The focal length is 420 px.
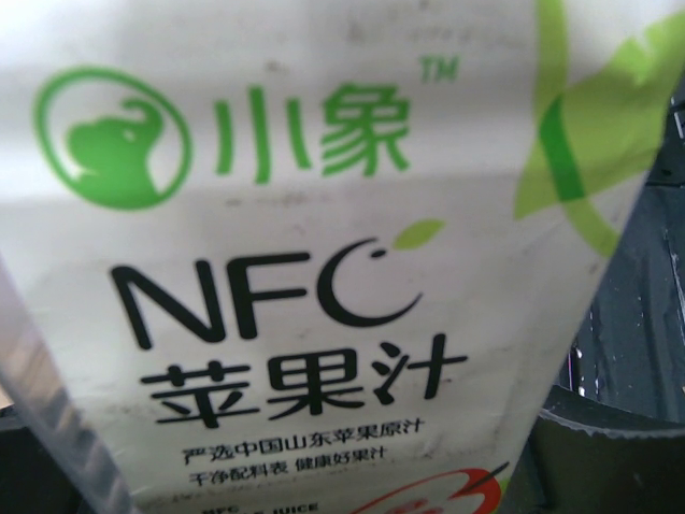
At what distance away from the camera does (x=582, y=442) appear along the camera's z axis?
0.062 m

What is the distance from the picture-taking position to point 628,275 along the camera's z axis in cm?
27.0

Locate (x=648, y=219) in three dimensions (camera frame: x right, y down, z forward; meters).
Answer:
(0.215, -0.026, 0.288)

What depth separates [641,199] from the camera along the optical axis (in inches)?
11.69

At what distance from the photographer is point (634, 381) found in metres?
0.236

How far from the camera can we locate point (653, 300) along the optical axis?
0.848ft

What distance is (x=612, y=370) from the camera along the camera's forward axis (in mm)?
242

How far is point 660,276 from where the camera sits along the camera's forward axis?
0.869 ft

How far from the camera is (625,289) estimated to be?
26.5 cm

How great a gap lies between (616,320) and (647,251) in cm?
5.9

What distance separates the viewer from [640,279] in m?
0.267

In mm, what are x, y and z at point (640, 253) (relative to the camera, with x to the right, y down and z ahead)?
(201, -3, 276)

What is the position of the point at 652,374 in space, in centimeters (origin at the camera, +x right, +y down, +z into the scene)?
(17.9, 6.8, 23.6)

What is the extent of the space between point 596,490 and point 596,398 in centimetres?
20.8
